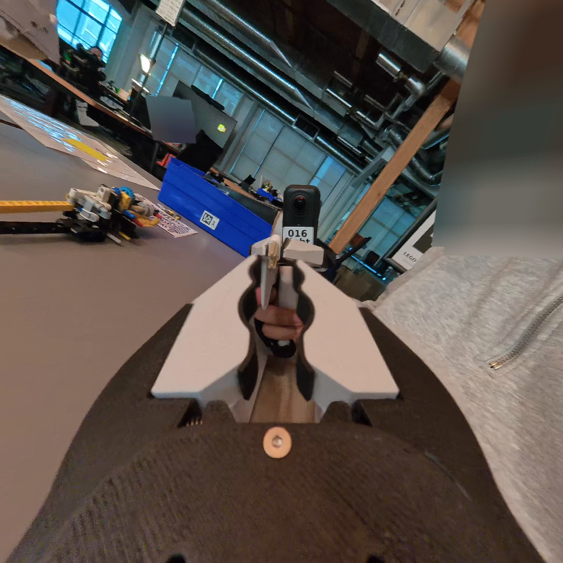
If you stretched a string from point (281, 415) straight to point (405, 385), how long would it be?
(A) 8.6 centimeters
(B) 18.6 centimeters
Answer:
(B)
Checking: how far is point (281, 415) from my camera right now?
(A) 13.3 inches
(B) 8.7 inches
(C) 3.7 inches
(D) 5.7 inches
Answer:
(B)
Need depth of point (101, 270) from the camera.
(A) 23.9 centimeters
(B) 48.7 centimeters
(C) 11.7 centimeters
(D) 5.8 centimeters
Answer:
(A)
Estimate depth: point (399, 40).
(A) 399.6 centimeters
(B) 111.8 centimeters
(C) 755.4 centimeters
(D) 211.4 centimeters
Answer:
(D)
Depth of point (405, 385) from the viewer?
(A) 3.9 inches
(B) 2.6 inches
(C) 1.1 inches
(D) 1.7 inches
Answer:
(B)
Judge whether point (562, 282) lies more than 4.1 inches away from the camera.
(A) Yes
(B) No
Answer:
(A)
